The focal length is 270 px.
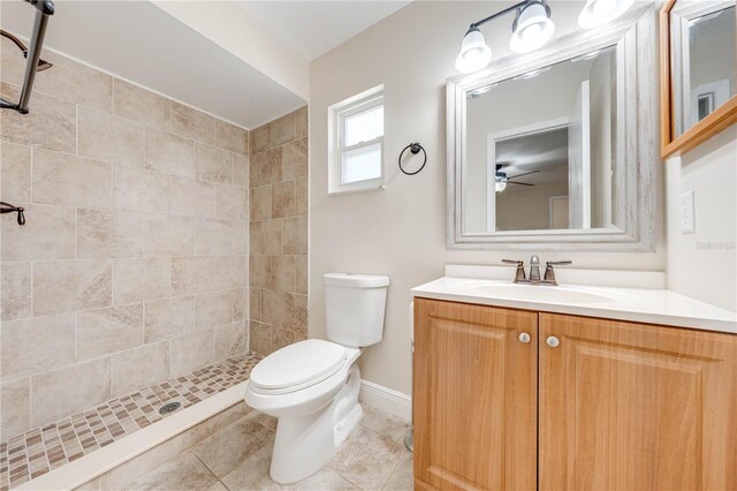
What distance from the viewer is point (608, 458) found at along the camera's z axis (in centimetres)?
65

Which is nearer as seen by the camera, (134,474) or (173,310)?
(134,474)

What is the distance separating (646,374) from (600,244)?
593 mm

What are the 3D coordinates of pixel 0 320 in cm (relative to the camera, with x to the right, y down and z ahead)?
(-178, 36, 130)

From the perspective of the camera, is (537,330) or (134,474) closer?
(537,330)

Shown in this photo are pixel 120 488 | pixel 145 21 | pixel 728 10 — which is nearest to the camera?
pixel 728 10

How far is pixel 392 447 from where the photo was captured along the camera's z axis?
1299 mm

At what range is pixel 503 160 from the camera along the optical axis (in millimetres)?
1283

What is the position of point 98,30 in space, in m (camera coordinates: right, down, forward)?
(-1.34, -1.07, 1.33)

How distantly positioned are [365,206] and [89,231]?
162 cm

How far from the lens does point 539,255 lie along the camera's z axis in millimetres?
1169

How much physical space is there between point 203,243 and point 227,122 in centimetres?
103

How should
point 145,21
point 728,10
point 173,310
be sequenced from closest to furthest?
point 728,10
point 145,21
point 173,310

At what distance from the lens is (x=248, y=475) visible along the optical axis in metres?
1.14

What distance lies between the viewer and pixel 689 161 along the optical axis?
79cm

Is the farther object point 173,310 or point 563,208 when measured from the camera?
point 173,310

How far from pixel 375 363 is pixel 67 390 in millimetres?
1698

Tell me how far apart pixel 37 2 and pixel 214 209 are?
1.68m

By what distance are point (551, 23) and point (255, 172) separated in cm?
213

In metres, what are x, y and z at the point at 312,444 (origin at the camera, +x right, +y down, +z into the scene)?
(-0.24, 0.87, 1.17)

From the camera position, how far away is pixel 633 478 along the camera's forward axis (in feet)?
2.08

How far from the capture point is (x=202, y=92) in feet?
6.11

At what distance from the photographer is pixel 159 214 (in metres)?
1.85
